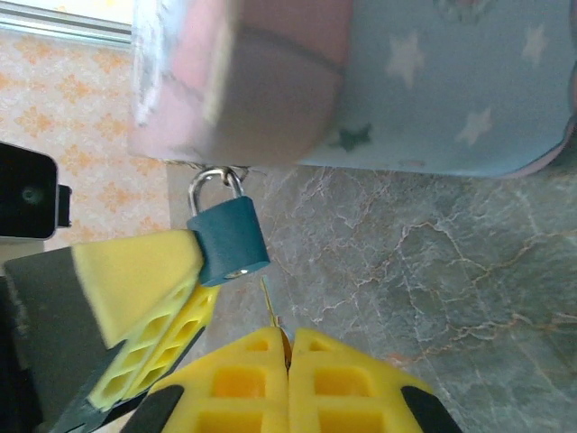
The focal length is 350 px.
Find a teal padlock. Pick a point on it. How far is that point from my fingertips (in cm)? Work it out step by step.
Where the fingertips would meet: at (293, 346), depth ≈ 9.3 cm
Teal padlock: at (227, 229), depth ≈ 11.8 cm
Forward = object depth - fingertip depth = 11.8 - 9.3 = 2.5 cm
Right of the fingertips ≈ -2.2 cm
Down from the fingertips ≈ -3.0 cm
Straight-line distance = sqrt(forward^2 + right^2 + down^2) = sqrt(2.5^2 + (-2.2)^2 + (-3.0)^2) = 4.5 cm
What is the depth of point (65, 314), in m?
0.108
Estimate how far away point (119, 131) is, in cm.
70.2
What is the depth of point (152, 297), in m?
0.109
